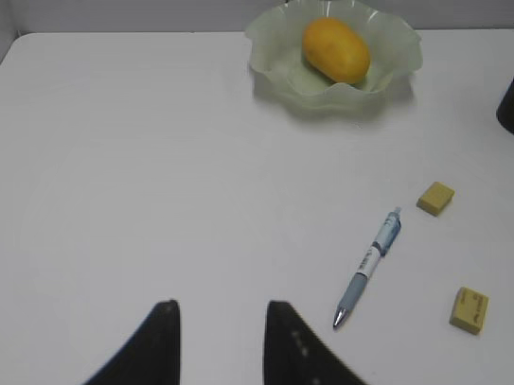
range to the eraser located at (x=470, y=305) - 38 cm
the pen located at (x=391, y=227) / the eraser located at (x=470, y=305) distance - 9 cm
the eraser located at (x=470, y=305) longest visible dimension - 3 cm
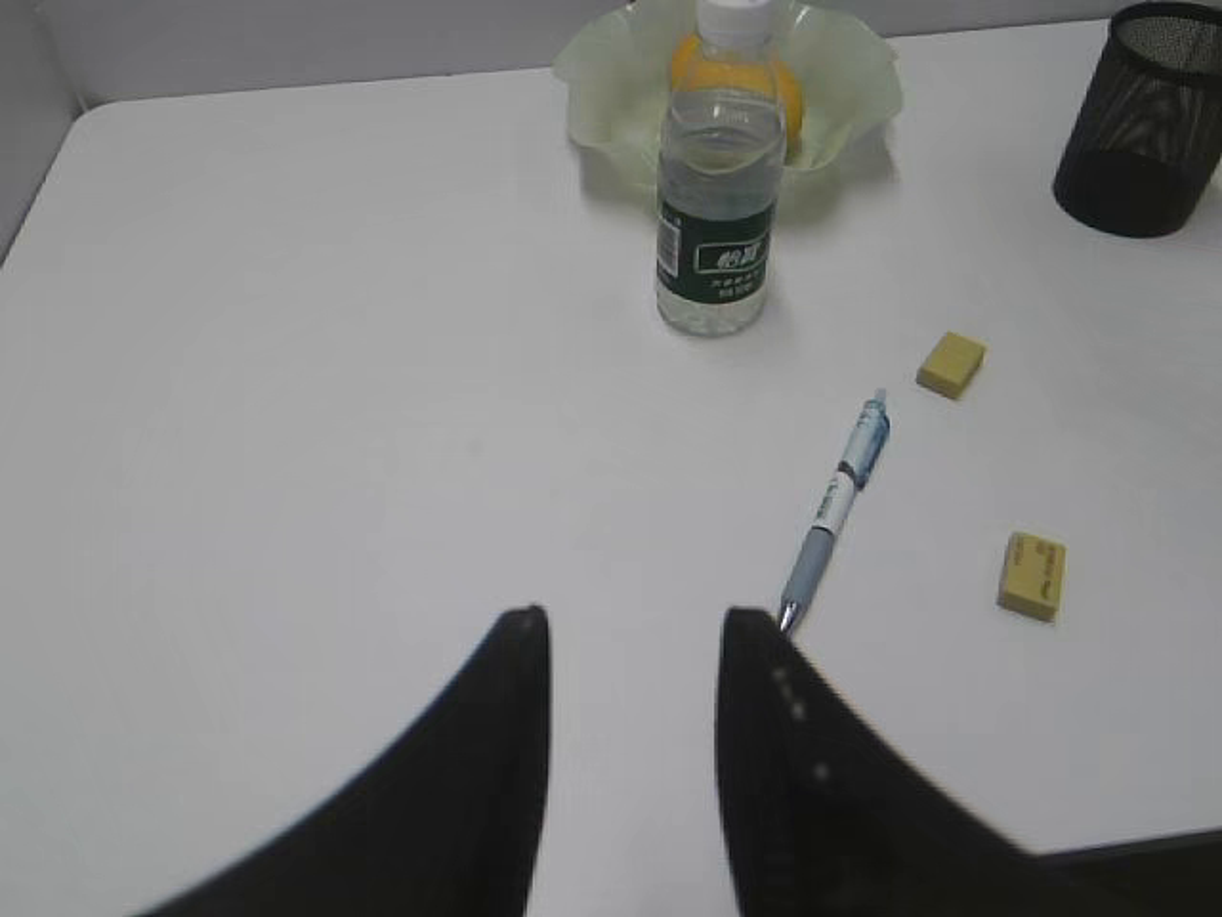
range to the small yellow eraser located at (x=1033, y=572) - 39 cm
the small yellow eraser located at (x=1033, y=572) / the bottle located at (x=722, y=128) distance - 23 cm
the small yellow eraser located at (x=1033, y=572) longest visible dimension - 3 cm
